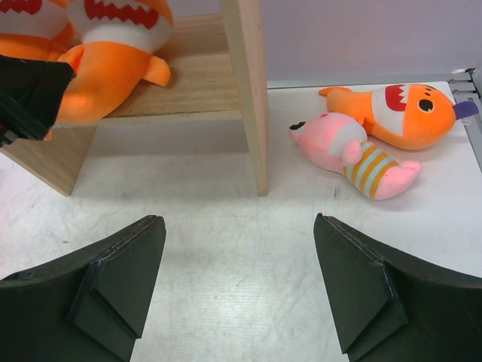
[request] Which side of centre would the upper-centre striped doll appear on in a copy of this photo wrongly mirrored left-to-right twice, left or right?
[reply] right
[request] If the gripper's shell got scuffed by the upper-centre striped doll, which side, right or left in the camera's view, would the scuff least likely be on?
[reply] left
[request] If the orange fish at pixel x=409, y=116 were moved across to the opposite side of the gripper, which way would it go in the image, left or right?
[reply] left
